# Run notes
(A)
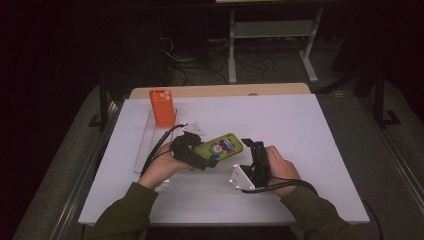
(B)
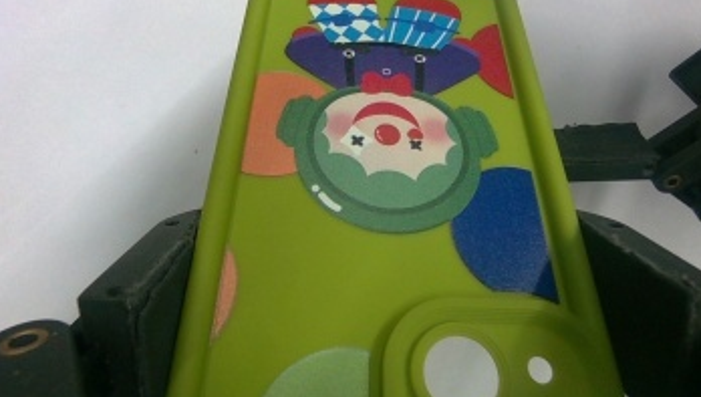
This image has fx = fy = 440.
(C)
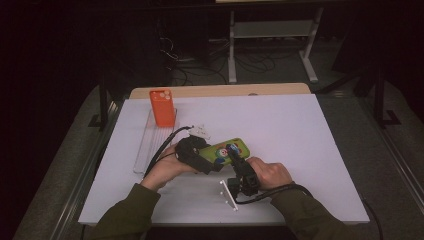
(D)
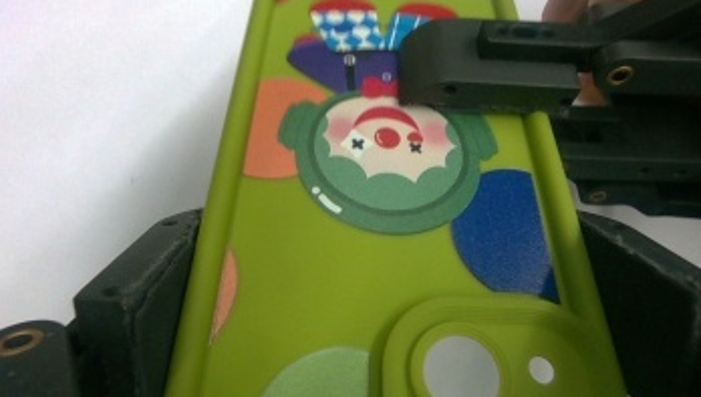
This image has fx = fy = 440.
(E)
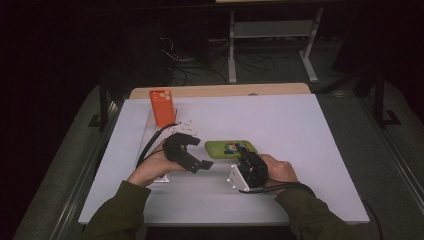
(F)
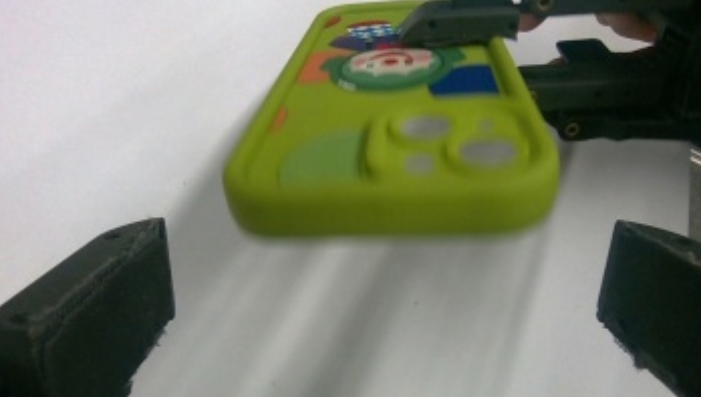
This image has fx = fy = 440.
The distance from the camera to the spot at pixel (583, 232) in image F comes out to 24.1 cm.
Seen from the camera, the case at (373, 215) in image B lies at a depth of 8.1 cm.
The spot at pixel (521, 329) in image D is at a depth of 7.1 cm.
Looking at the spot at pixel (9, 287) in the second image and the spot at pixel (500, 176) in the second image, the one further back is the spot at pixel (9, 287) in the second image.
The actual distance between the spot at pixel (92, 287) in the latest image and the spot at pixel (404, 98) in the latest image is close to 11.0 cm.
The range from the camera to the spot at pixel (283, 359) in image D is 6.9 cm.
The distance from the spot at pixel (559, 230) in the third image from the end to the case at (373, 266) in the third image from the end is 3.5 cm.
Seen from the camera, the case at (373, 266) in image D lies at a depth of 7.6 cm.
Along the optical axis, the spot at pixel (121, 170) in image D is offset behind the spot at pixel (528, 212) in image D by 10.5 cm.
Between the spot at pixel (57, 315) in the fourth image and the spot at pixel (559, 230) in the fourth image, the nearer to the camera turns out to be the spot at pixel (559, 230) in the fourth image.
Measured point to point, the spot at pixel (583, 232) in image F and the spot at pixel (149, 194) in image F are 22.9 cm apart.
